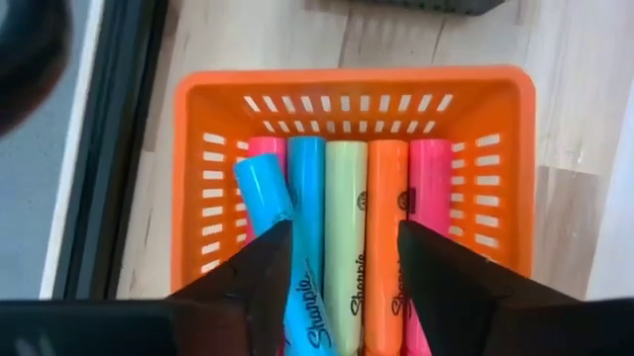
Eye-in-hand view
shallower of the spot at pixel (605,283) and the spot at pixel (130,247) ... the spot at pixel (605,283)
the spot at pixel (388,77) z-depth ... 9.8 cm
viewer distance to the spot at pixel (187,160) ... 10.8 cm
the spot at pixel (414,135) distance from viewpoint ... 14.0 cm
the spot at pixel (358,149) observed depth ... 13.2 cm
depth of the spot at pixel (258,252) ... 7.9 cm
